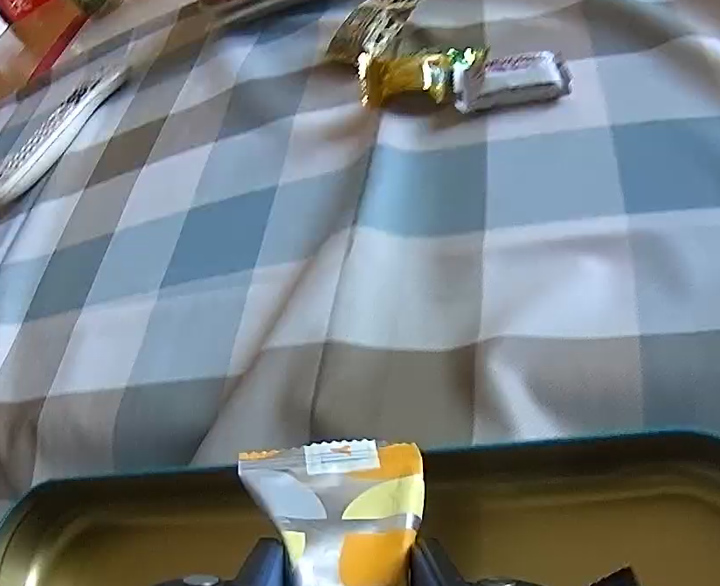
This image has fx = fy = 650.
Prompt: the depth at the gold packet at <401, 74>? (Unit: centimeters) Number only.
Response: 34.6

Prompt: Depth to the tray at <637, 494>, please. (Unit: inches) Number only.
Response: 7.1

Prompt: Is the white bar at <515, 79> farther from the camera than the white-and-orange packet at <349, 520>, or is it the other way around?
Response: white bar

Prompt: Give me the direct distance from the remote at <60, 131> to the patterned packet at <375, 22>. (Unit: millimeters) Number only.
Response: 298

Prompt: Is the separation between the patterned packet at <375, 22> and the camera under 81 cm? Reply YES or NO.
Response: YES

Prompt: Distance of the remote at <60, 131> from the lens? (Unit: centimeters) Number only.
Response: 52.3

